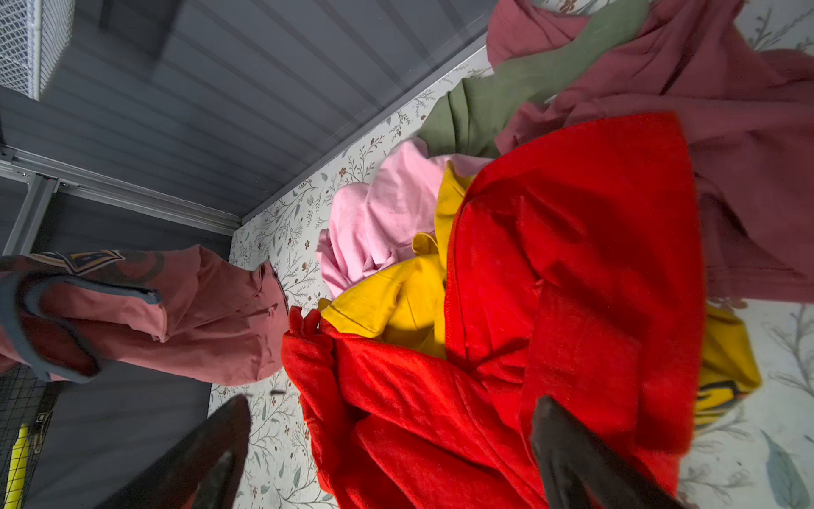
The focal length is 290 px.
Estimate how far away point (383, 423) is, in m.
0.24
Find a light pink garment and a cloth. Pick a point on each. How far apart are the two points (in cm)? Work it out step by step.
Light pink garment: at (383, 211), depth ≈ 31.7 cm
Cloth: at (651, 76), depth ≈ 19.6 cm
Offset across the image ≈ 20.3 cm
Depth offset = 31.7 − 19.6 = 12.1 cm
Total distance = √(offset across the image² + depth offset²) = √(20.3² + 12.1²) = 23.6 cm
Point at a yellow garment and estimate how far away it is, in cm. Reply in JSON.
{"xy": [730, 375], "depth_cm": 12.8}
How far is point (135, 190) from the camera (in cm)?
69.0
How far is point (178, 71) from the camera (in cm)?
42.5
